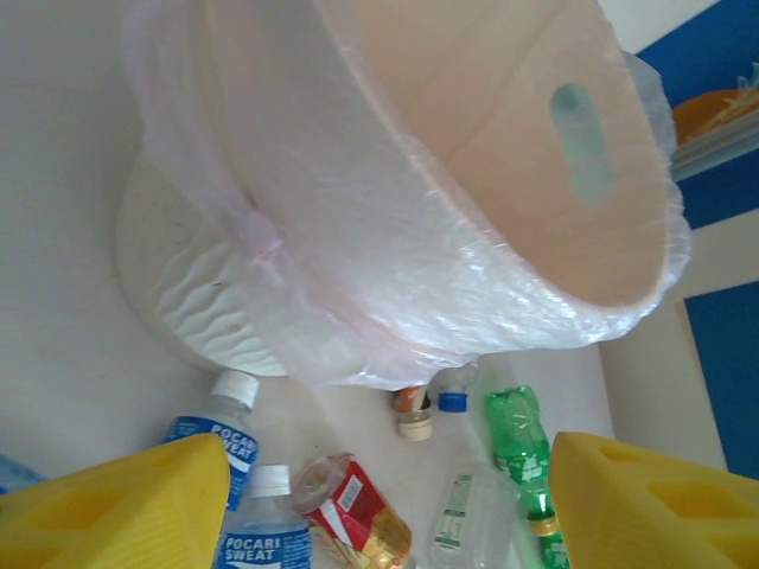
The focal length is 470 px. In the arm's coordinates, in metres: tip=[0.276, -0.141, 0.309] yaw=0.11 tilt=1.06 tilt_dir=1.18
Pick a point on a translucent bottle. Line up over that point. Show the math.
Translucent bottle: at (228, 406)
Going straight down, the gripper lands at: (93, 484)
Gap right in the image ~ 0.066 m
Gap up in the image ~ 0.051 m
Image right, in the arm's axes = (cos(yaw), sin(yaw)) = (cos(0.11), sin(0.11)) = (0.994, 0.110)
Image up, in the arm's axes = (-sin(yaw), cos(yaw)) = (-0.110, 0.994)
Move = gap right * image right + gap up * image up = 0.066 * (0.994, 0.110) + 0.051 * (-0.110, 0.994) = (0.060, 0.058) m
Target = tip + move = (0.276, -0.141) + (0.060, 0.058) = (0.336, -0.083) m
Distance to move = sqrt(0.060**2 + 0.058**2) = 0.083 m
Lined up already (within 0.02 m)? 0.083 >= 0.02, so no
